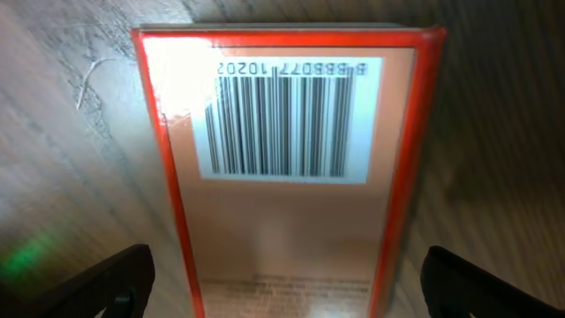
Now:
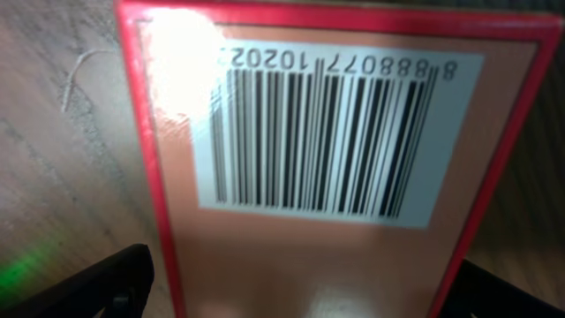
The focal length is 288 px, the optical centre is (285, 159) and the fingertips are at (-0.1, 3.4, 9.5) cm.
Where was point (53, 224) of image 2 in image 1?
[65, 205]
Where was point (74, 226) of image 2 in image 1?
[83, 206]
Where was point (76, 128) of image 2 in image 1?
[88, 122]
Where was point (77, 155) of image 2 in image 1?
[88, 144]
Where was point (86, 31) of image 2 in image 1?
[98, 43]
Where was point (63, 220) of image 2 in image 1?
[74, 201]
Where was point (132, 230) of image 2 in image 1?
[134, 209]
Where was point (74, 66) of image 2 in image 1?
[88, 71]
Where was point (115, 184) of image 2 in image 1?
[119, 169]
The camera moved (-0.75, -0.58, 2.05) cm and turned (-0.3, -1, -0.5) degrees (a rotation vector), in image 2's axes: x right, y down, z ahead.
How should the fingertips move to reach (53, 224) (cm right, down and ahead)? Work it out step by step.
Match in image 1: (65, 205)
Lens distortion: small
Without the rotation = (65, 205) rotated by (0.3, 1, 0.5) degrees = (73, 201)
Parallax in y = 201 − 224 = -23 px
Pixels from centre = 201 − 159 = 42 px
Depth = (focal length × move down − pixels from centre × move ahead) / parallax = (288 × (-0.58) − 42 × 2.05) / (-23) = (-167.04 − 86.1) / (-23) = -253.14 / (-23) = 11.0 cm
Right of the camera = (x − centre x) × depth / focal length = (53 − 285) × 11.0 / 288 = -8.9 cm
Down from the camera = (y − centre y) × depth / focal length = (224 − 159) × 11.0 / 288 = 2.5 cm
From the fingertips = (right, down, depth) − fingertips = (-8.9, 2.5, 11.0) − (-0.1, 3.4, 9.5) = (-8.8, -0.9, 1.5) cm
Between the fingers? no
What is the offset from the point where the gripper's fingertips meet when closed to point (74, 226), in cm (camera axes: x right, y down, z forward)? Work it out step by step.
Match in image 1: (83, 206)
Lens distortion: small
Without the rotation = (83, 206) rotated by (0.3, 1, 0.5) degrees = (90, 202)
Parallax in y = 202 − 226 = -24 px
Pixels from centre = 202 − 159 = 43 px
Depth = (focal length × move down − pixels from centre × move ahead) / parallax = (288 × (-0.58) − 43 × 2.05) / (-24) = (-167.04 − 88.15) / (-24) = -255.19 / (-24) = 10.6 cm
Right of the camera = (x − centre x) × depth / focal length = (74 − 285) × 10.6 / 288 = -7.8 cm
Down from the camera = (y − centre y) × depth / focal length = (226 − 159) × 10.6 / 288 = 2.5 cm
From the fingertips = (right, down, depth) − fingertips = (-7.8, 2.5, 10.6) − (-0.1, 3.4, 9.5) = (-7.7, -0.9, 1.1) cm
Between the fingers? no
